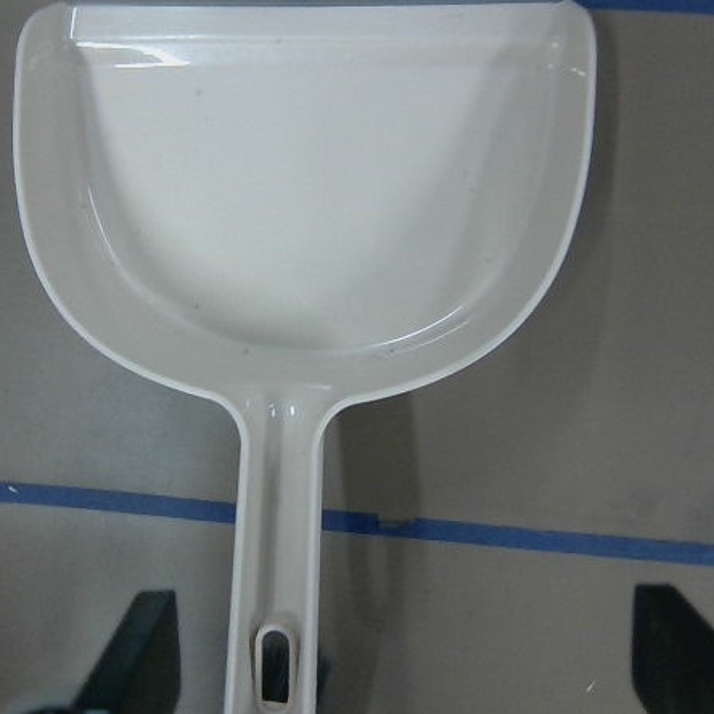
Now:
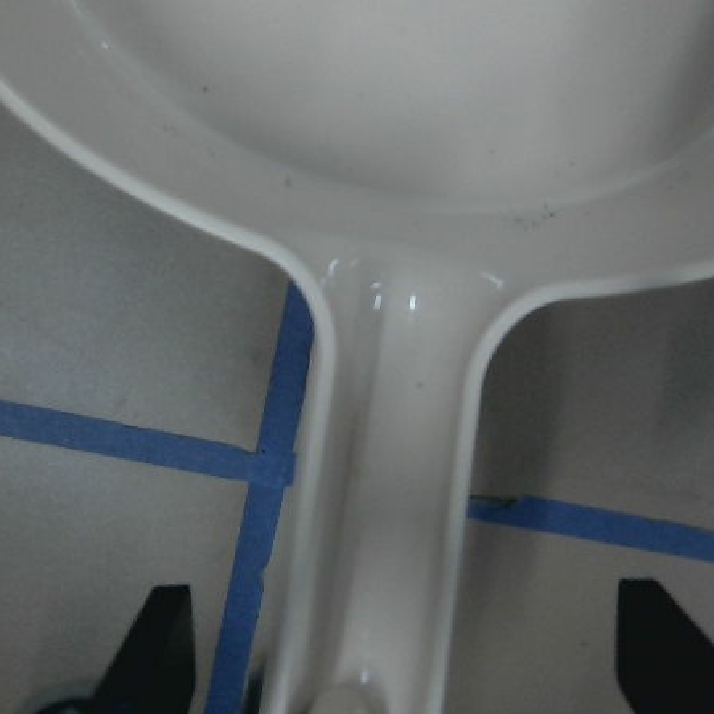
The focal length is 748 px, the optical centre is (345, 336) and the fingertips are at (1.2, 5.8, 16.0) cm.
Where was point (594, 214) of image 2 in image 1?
[411, 349]
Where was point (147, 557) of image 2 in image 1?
[195, 579]
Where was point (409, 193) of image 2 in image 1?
[312, 348]
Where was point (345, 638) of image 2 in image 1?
[276, 591]
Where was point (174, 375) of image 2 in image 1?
[199, 466]
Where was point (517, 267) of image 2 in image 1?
[345, 387]
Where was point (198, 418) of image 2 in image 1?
[215, 490]
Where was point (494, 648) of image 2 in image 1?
[414, 620]
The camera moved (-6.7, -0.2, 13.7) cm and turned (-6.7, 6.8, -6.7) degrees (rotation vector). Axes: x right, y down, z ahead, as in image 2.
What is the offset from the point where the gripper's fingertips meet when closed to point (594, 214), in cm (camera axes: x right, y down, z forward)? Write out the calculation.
Same point in image 1: (411, 349)
Lens distortion: small
With the camera's turn undone = (411, 349) rotated by (6.7, -6.8, 6.7) degrees = (325, 264)
Parallax in x = 325 - 594 = -269 px
Pixels from centre = 325 - 345 = -20 px
Depth = (focal length * move right - pixels from centre * move ahead) / parallax = (748 * (-6.7) - (-20) * 13.7) / (-269) = (-5011.6 - (-274)) / (-269) = -4737.6 / (-269) = 17.6 cm
Right of the camera = (x - centre x) * depth / focal length = (594 - 345) * 17.6 / 748 = 5.9 cm
Down from the camera = (y - centre y) * depth / focal length = (214 - 336) * 17.6 / 748 = -2.9 cm
From the fingertips = (right, down, depth) - fingertips = (5.9, -2.9, 17.6) - (1.2, 5.8, 16.0) = (4.7, -8.7, 1.6) cm
If I closed now, would that point be between the fingertips? no
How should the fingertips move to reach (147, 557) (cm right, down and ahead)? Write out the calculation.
Same point in image 1: (195, 579)
Lens distortion: small
With the camera's turn undone = (195, 579) rotated by (6.7, -6.8, 6.7) degrees = (83, 468)
Parallax in y = 468 - 557 = -89 px
Pixels from centre = 468 - 336 = 132 px
Depth = (focal length * move down - pixels from centre * move ahead) / parallax = (748 * (-0.2) - 132 * 13.7) / (-89) = (-149.6 - 1808.4) / (-89) = -1958 / (-89) = 22.0 cm
Right of the camera = (x - centre x) * depth / focal length = (147 - 345) * 22.0 / 748 = -5.8 cm
Down from the camera = (y - centre y) * depth / focal length = (557 - 336) * 22.0 / 748 = 6.5 cm
From the fingertips = (right, down, depth) - fingertips = (-5.8, 6.5, 22.0) - (1.2, 5.8, 16.0) = (-7.0, 0.7, 6.0) cm
If I closed now, would that point be between the fingertips? no
